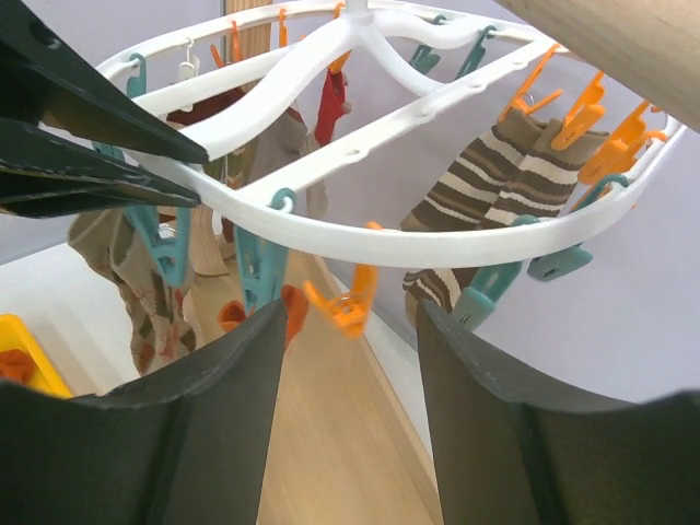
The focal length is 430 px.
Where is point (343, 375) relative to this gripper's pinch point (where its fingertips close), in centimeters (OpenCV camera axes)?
(-1.0, 14.8, 50.8)

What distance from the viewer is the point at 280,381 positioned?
0.629 meters

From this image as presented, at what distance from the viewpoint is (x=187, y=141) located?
204 mm

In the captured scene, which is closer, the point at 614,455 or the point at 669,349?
the point at 614,455

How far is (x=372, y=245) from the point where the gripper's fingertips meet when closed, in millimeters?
43

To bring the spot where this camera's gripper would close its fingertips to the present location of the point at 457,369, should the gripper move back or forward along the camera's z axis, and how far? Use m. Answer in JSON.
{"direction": "back", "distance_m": 0.057}

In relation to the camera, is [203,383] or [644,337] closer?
[203,383]

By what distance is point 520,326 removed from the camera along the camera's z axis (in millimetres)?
580

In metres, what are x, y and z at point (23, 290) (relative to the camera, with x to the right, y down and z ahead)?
(-0.495, 0.033, 0.638)

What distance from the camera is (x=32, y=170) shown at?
15.9 cm

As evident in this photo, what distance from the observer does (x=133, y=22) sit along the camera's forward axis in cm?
62.4

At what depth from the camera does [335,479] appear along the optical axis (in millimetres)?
551

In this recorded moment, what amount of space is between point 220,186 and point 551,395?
169 mm

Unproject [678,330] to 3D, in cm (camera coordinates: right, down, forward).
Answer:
(34.1, 6.5, 43.9)

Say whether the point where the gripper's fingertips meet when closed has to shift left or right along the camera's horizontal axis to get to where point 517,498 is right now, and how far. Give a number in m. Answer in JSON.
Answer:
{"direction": "right", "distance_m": 0.027}

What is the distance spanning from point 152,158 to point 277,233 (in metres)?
0.079

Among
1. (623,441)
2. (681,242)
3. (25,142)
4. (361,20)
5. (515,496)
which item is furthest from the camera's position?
(681,242)

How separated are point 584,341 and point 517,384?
0.516 metres

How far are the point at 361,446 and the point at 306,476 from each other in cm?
8.5

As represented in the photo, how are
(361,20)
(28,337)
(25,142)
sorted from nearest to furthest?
1. (25,142)
2. (361,20)
3. (28,337)

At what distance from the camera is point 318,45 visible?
272mm

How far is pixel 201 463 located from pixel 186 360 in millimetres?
28

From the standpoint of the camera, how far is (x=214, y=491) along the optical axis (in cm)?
7.9

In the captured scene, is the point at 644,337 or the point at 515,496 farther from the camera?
the point at 644,337

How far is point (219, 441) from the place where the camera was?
3.18 inches

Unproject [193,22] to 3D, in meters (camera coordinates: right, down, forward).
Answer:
(-0.256, -0.397, 0.683)

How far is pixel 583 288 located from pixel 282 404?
0.420 metres
